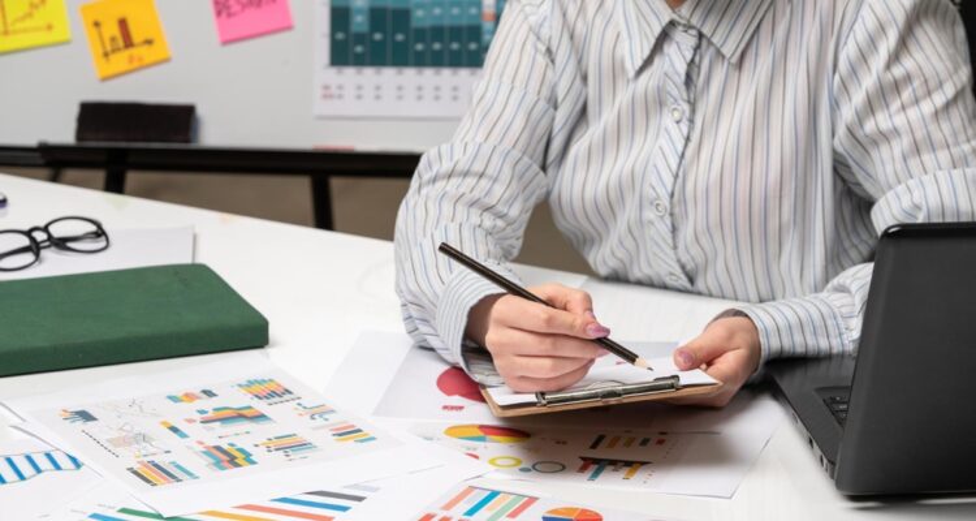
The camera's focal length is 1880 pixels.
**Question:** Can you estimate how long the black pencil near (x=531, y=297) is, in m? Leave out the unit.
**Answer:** 0.18

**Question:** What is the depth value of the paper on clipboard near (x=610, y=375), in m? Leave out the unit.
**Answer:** 1.37

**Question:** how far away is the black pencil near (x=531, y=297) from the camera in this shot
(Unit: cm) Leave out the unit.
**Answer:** 138

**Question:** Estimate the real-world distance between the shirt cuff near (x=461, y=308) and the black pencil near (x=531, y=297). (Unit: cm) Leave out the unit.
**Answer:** 10

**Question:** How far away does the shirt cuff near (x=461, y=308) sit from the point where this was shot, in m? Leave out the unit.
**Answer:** 1.46

